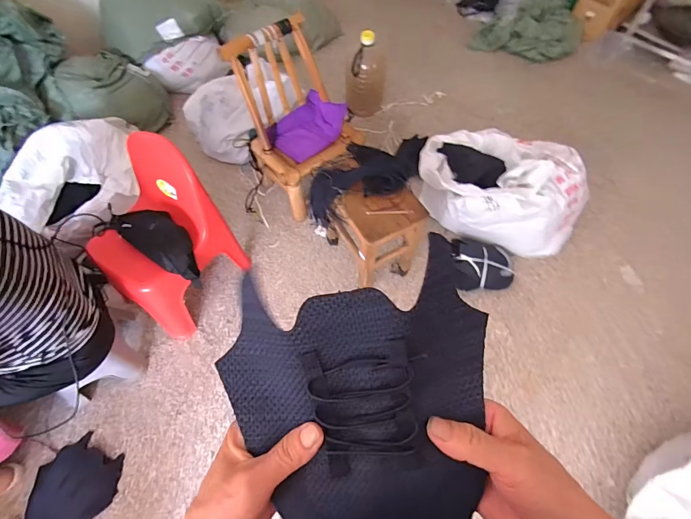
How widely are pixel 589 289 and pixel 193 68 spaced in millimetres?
2105

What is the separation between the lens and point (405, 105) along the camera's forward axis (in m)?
2.01

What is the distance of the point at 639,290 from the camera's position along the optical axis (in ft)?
4.88

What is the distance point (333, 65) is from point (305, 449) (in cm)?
222.2

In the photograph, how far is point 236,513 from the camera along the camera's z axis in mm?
239

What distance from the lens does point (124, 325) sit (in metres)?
1.33

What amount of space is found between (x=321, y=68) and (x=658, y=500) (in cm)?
228.8

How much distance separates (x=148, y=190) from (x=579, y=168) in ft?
5.04

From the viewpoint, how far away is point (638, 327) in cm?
140.9

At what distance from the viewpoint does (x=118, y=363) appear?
120.0cm

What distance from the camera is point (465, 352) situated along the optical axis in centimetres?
27.3

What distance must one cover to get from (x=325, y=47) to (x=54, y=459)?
2.34m

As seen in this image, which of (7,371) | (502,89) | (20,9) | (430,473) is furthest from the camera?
(502,89)

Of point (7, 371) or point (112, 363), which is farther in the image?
point (112, 363)

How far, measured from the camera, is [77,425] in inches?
46.40

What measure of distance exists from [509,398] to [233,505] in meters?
1.22

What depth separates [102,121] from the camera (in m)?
1.37

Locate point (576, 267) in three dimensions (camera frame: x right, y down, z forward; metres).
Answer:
(0.956, 0.034, 1.522)

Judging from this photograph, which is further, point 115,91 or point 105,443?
point 115,91

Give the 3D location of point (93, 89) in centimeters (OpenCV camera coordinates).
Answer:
(-110.4, -74.3, 158.6)

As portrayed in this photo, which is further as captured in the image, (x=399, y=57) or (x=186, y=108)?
(x=399, y=57)

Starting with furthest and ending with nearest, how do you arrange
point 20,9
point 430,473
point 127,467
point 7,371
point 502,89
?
point 502,89 → point 20,9 → point 127,467 → point 7,371 → point 430,473

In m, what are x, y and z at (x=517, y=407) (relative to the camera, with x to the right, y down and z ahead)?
(0.574, 0.492, 1.226)
